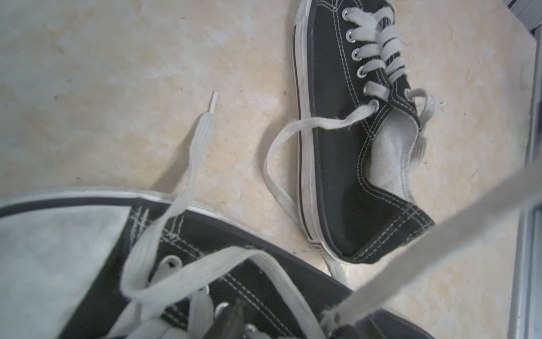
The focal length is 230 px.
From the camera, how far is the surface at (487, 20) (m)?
It's about 0.338 m away.
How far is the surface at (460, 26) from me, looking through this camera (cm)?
Looks like 30.5 cm.
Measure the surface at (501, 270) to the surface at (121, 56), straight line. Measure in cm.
About 35.7 cm, straight-line.
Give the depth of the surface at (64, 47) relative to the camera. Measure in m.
Roughly 0.143 m.
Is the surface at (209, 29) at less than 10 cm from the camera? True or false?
False
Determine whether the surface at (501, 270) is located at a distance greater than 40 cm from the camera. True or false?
False
